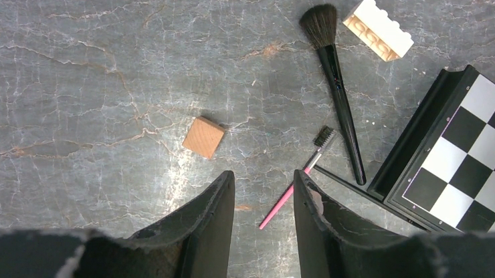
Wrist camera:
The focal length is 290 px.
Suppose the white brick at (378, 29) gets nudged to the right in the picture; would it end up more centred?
no
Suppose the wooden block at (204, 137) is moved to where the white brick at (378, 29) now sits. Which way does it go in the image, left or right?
right
